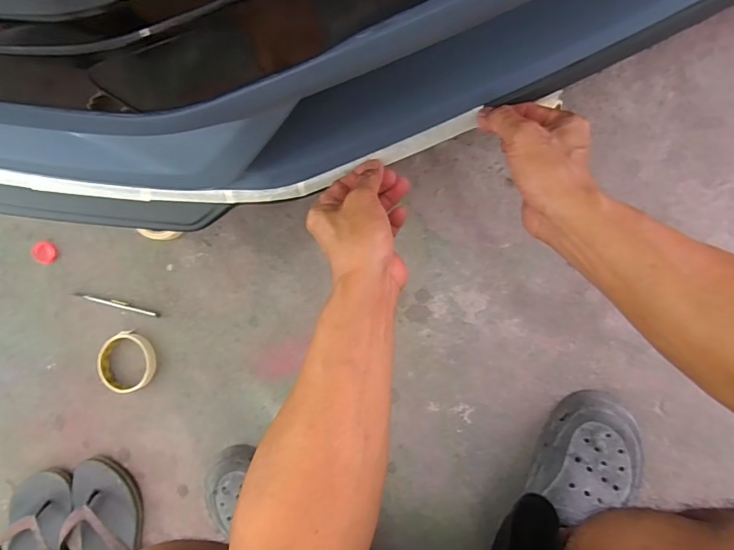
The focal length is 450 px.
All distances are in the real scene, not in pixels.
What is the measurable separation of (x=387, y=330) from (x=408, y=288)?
0.895 ft

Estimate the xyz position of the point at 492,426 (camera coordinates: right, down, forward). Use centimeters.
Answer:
(16.5, 20.1, 59.6)

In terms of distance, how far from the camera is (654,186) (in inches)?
22.23

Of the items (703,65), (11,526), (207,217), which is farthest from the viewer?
(11,526)

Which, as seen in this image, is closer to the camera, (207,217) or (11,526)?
(207,217)

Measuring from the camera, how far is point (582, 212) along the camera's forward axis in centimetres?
32.7

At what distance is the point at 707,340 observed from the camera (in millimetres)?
284

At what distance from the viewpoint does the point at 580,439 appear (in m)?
0.53

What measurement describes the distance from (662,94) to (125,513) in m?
0.94

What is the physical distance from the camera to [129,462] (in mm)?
666

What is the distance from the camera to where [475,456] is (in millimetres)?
599

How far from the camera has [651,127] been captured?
22.72 inches

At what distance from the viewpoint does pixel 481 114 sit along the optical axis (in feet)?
1.29

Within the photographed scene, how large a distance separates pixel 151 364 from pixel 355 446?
18.32 inches

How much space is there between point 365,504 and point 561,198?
261 mm

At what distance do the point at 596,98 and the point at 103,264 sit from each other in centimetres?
74.3

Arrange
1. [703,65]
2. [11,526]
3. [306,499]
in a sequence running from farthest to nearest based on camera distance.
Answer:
[11,526]
[703,65]
[306,499]

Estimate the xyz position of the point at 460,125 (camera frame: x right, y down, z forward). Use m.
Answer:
(0.084, -0.135, 0.404)

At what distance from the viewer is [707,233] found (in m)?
0.56

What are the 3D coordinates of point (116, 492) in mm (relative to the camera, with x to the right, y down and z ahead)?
(-370, 321, 655)

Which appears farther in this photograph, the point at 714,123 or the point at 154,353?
the point at 154,353

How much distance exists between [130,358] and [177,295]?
116 mm
